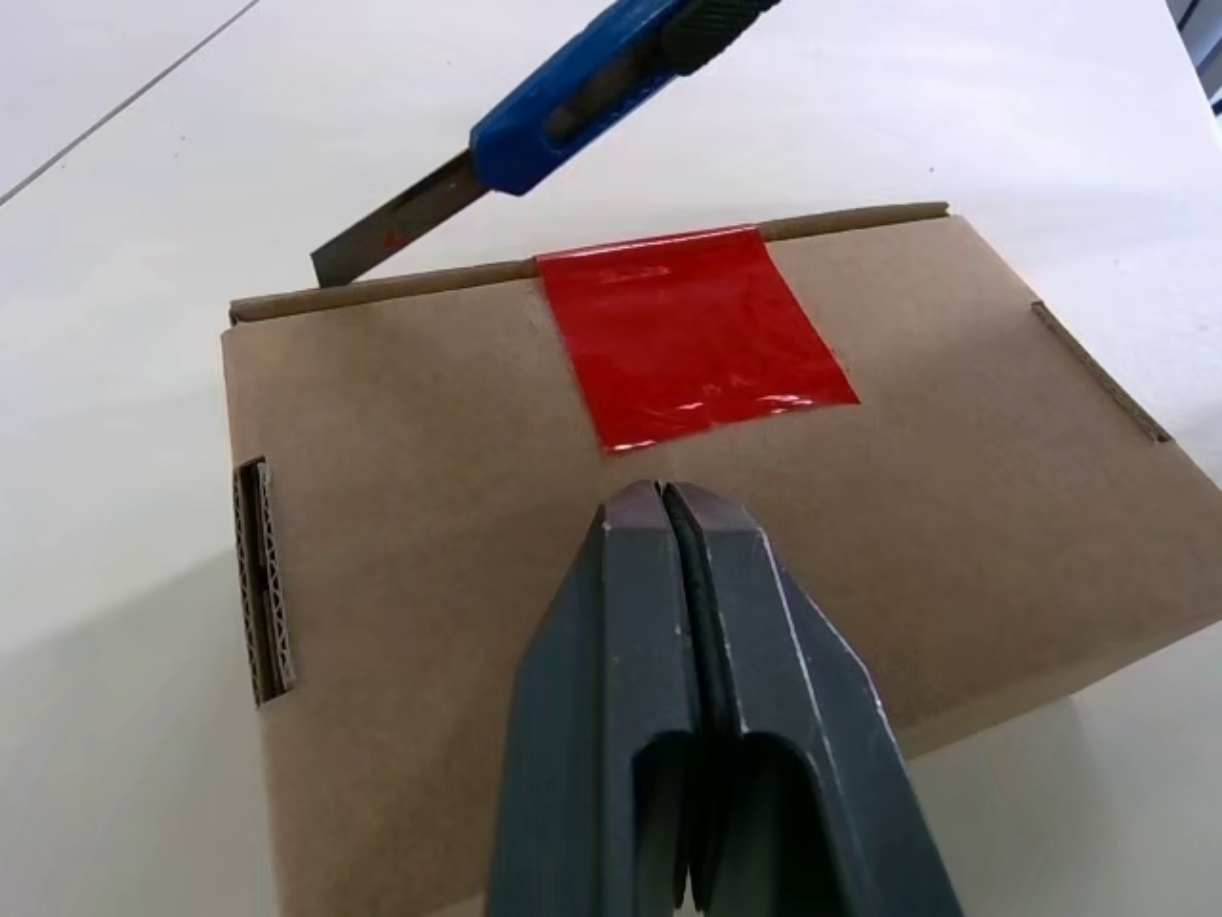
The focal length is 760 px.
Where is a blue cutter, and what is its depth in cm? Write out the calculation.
Position in the image: (646, 42)
Edge pixels: (513, 93), (562, 161)
Size in pixels = sqrt((562 - 513)^2 + (161 - 93)^2) = 84 px
Actual size: about 1.2 cm
Distance = focal length * actual size / size in pixels = 760 * 1.2 / 84 = 10.9 cm
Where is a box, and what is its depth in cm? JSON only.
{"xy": [1003, 533], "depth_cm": 11.6}
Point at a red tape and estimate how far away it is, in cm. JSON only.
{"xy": [690, 339], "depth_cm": 13.8}
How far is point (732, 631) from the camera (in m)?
0.06
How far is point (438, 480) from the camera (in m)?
0.11
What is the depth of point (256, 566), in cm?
10.1
